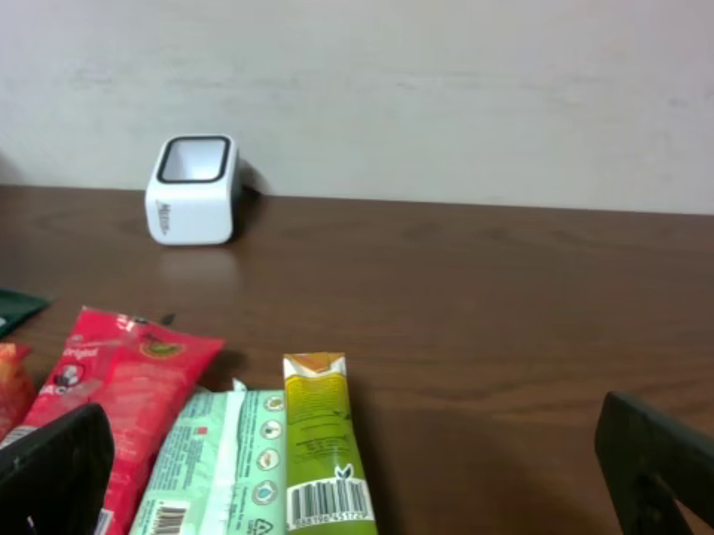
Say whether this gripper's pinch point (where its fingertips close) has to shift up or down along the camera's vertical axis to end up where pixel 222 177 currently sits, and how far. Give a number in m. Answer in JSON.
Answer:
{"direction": "up", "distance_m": 0.128}

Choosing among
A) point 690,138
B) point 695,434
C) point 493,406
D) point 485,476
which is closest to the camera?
point 695,434

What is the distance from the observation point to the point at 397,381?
1.121ft

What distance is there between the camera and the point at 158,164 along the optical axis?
0.52 meters

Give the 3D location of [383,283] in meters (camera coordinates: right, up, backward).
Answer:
(0.024, -0.014, -0.452)

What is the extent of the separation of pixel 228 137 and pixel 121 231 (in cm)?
16.2

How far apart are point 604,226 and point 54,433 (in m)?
0.59

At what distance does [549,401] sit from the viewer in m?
0.33

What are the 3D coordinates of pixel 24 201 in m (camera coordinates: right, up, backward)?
(-0.436, 0.087, -0.617)

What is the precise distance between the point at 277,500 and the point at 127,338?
0.16m

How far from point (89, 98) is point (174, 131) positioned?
4.40 inches

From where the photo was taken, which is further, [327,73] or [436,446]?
[327,73]

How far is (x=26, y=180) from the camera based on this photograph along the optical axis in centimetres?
66.3

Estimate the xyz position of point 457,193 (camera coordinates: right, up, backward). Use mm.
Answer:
(126, 92, -609)

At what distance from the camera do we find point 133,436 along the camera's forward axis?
0.830ft

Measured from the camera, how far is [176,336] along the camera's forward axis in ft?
1.08

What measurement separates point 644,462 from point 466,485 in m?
0.21

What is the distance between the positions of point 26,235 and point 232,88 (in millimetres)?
290

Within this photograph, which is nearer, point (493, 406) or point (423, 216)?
point (493, 406)

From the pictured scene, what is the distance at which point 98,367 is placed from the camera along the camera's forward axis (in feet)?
0.98

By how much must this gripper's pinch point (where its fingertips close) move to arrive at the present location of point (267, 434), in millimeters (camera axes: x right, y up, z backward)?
(-48, -59, -174)

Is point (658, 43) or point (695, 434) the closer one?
point (695, 434)

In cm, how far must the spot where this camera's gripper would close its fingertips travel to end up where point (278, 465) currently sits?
17.7

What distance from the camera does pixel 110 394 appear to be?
277 millimetres

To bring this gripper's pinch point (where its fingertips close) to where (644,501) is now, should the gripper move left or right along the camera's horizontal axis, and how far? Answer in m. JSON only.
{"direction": "right", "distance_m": 0.053}

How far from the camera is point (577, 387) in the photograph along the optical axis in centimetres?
33.7

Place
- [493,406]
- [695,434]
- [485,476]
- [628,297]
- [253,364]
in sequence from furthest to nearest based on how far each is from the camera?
[628,297]
[253,364]
[493,406]
[485,476]
[695,434]
